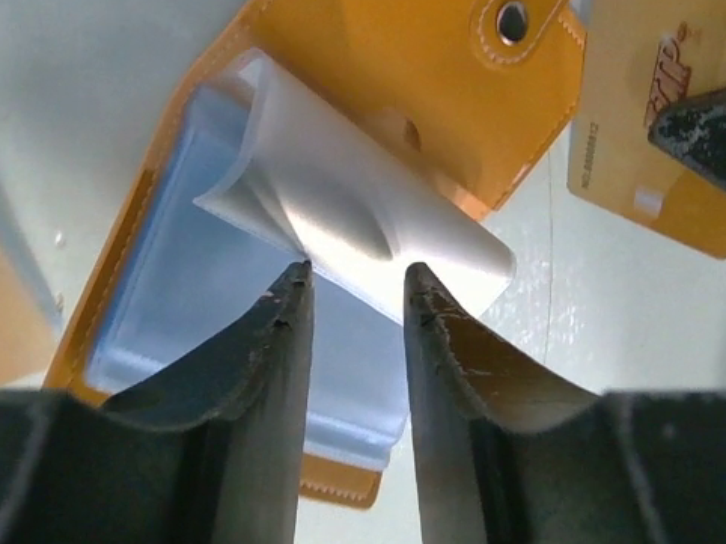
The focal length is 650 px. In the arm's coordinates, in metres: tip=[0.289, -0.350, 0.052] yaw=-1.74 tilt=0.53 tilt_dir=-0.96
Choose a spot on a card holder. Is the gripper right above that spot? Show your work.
Card holder: at (408, 14)
Going straight down, the gripper lands at: (351, 271)
Gap right in the picture ~ 0.029 m
Gap up in the picture ~ 0.050 m
Picture right, in the arm's axes = (cos(yaw), sin(yaw)) = (cos(-1.74), sin(-1.74)) = (-0.168, -0.986)
Picture up, in the arm's axes = (-sin(yaw), cos(yaw)) = (0.986, -0.168)
Move = gap right * picture right + gap up * picture up = 0.029 * (-0.168, -0.986) + 0.050 * (0.986, -0.168) = (0.044, -0.037) m
New position = tip + move = (0.289, -0.350) + (0.044, -0.037) = (0.333, -0.387) m
Distance to move = sqrt(0.044**2 + (-0.037)**2) = 0.057 m
Lined up (within 0.02 m)? 0.057 >= 0.02, so no
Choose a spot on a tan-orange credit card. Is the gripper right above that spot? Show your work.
Tan-orange credit card: at (698, 14)
Going straight down, the gripper lands at: (351, 271)
Gap right in the picture ~ 0.092 m
Gap up in the picture ~ 0.050 m
Picture right, in the arm's axes = (cos(yaw), sin(yaw)) = (cos(-1.74), sin(-1.74)) = (-0.168, -0.986)
Picture up, in the arm's axes = (-sin(yaw), cos(yaw)) = (0.986, -0.168)
Move = gap right * picture right + gap up * picture up = 0.092 * (-0.168, -0.986) + 0.050 * (0.986, -0.168) = (0.034, -0.099) m
New position = tip + move = (0.289, -0.350) + (0.034, -0.099) = (0.323, -0.449) m
Distance to move = sqrt(0.034**2 + (-0.099)**2) = 0.105 m
Lined up (within 0.02 m)? 0.105 >= 0.02, so no
